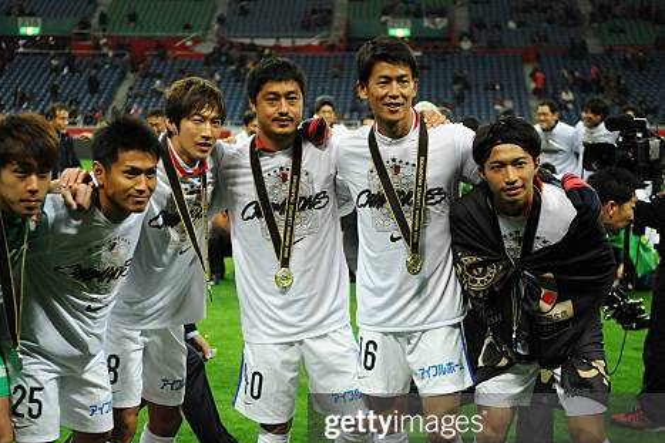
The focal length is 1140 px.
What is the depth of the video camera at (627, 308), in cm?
621.5
